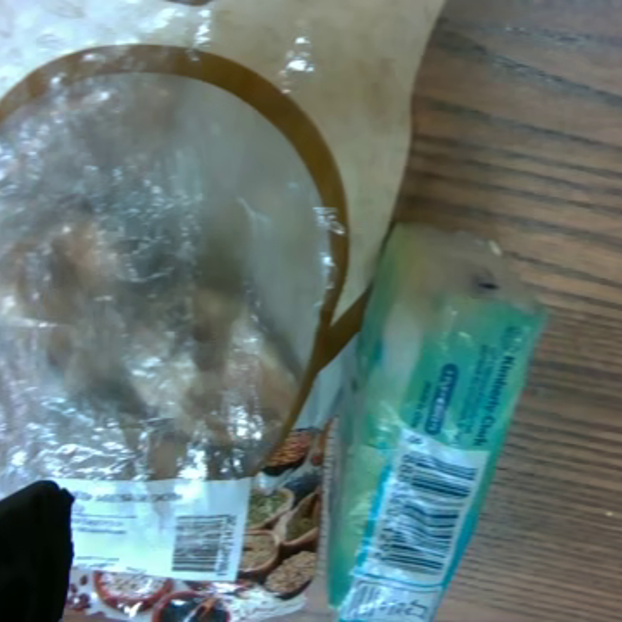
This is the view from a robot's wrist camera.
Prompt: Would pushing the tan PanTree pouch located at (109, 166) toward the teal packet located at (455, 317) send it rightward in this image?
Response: Yes.

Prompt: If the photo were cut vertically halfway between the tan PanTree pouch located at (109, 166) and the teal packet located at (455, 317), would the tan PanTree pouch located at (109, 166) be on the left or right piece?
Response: Left.

